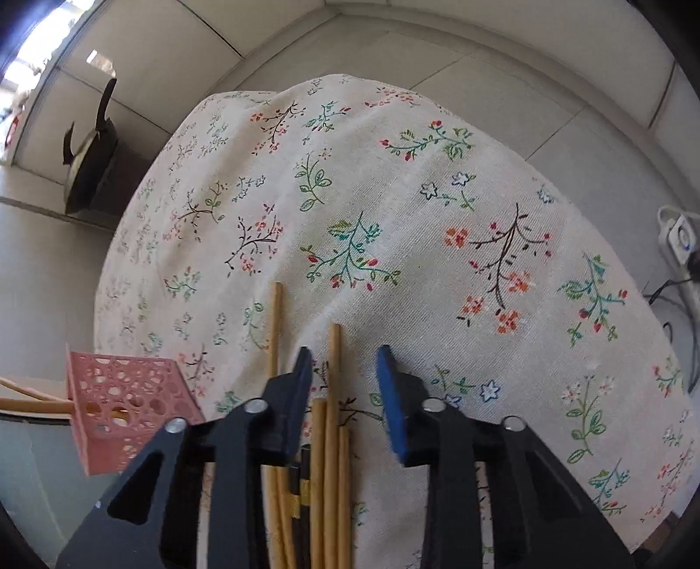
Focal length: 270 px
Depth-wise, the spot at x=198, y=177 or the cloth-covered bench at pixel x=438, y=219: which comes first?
cloth-covered bench at pixel x=438, y=219
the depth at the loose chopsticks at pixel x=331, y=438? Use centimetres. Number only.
12.1
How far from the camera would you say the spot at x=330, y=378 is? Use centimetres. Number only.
12.9
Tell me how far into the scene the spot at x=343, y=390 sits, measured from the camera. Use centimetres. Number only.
12.9
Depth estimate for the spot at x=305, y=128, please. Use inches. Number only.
7.0
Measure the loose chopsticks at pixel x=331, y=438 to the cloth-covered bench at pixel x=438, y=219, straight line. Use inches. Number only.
4.8
